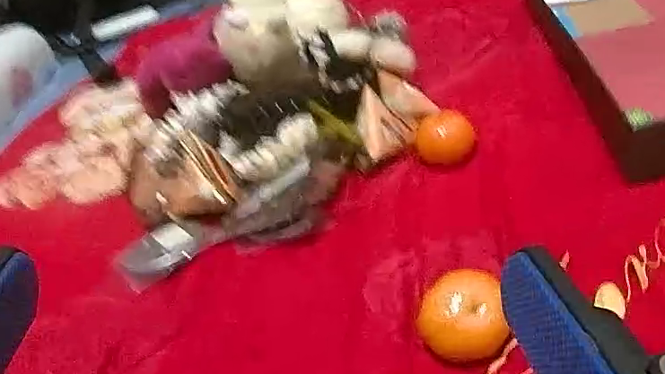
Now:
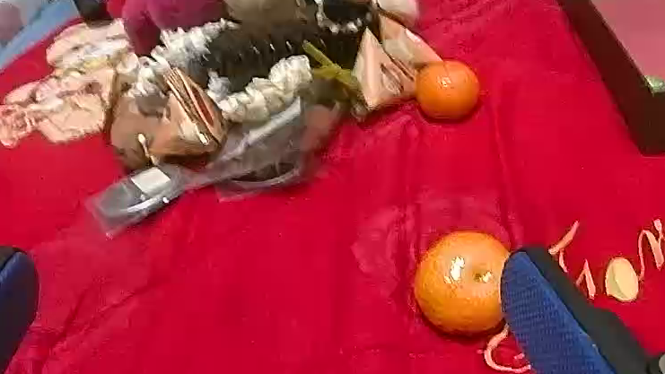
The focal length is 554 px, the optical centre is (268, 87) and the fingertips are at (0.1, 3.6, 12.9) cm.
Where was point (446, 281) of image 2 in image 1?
[446, 315]
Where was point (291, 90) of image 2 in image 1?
[298, 148]
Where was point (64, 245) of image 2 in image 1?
[92, 300]
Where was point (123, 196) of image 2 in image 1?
[145, 252]
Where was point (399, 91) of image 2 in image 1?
[399, 143]
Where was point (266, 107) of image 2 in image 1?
[276, 165]
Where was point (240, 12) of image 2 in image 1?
[248, 75]
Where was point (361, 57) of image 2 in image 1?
[362, 112]
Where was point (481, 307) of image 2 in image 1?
[480, 336]
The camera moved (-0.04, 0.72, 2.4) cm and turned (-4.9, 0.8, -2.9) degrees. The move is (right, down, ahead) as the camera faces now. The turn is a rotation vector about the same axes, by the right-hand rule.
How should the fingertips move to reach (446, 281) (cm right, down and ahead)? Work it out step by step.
Same point in image 1: (446, 315)
Lens distortion: too large to triangulate
Depth by eye ~ 18.7 cm
Right of the camera ~ 6.6 cm
Down from the camera ~ 7.1 cm
Offset = (right, down, depth) - fingertips = (6.6, 7.1, 18.7) - (0.1, 3.6, 12.9) = (6.5, 3.5, 5.8) cm
Between the fingers? no
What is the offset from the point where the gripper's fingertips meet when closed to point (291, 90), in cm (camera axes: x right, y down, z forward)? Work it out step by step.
Same point in image 1: (298, 148)
Lens distortion: small
With the camera's turn undone = (298, 148) rotated by (4.9, -0.8, 2.9) degrees = (288, 102)
Disparity in y = 102 - 90 = 12 px
Pixels from centre = 102 - 87 = 15 px
Depth = (focal length * move down - pixels from centre * move ahead) / disparity = (554 * 0.72 - 15 * 2.4) / 12 = (398.88 - 36) / 12 = 362.88 / 12 = 30.2 cm
Right of the camera = (x - centre x) * depth / focal length = (291 - 268) * 30.2 / 554 = 1.3 cm
Down from the camera = (y - centre y) * depth / focal length = (90 - 87) * 30.2 / 554 = 0.2 cm
Offset = (right, down, depth) - fingertips = (1.3, 0.2, 30.2) - (0.1, 3.6, 12.9) = (1.2, -3.4, 17.3) cm
Between the fingers? no
